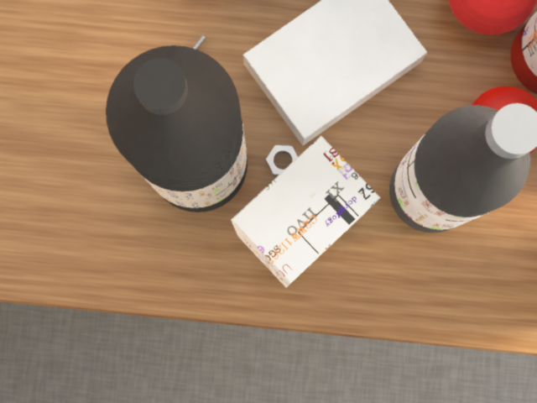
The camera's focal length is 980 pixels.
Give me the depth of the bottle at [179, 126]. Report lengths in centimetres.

59.5

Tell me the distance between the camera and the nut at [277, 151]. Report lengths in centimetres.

85.9

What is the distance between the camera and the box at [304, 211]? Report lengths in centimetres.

70.1

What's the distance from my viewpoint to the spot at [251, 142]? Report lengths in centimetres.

87.4

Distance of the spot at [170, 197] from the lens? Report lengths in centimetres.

77.4

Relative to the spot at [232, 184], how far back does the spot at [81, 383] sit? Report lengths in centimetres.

80.9

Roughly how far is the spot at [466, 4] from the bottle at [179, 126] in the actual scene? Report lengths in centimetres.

34.6

